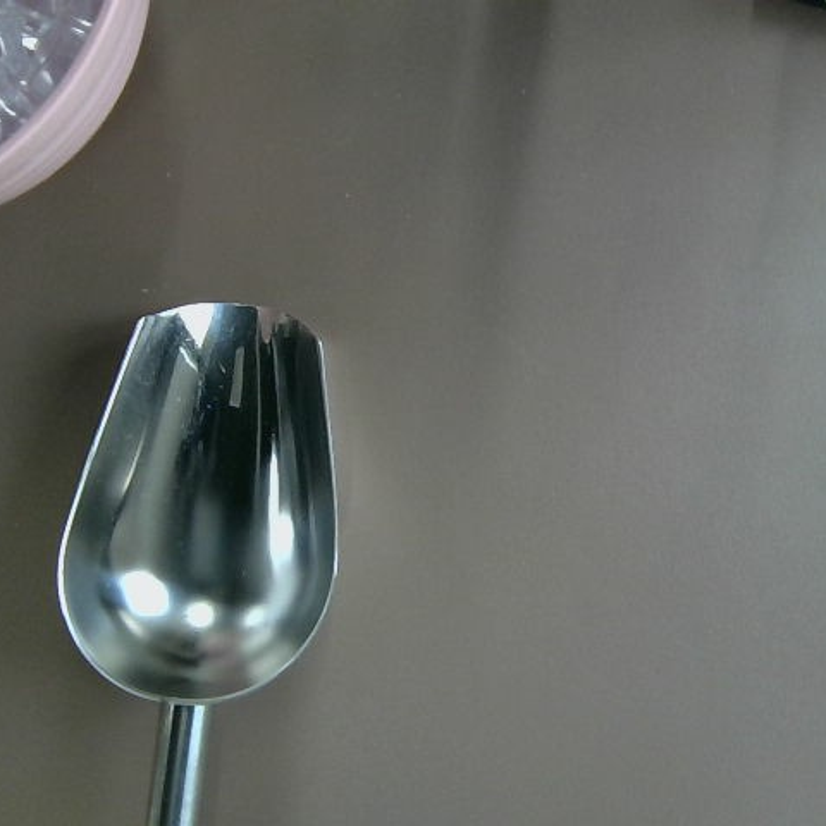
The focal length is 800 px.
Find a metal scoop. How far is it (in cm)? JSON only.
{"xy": [197, 567], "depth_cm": 29.8}
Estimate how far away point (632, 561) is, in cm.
33.1
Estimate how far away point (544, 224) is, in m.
0.325
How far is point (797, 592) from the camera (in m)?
0.334
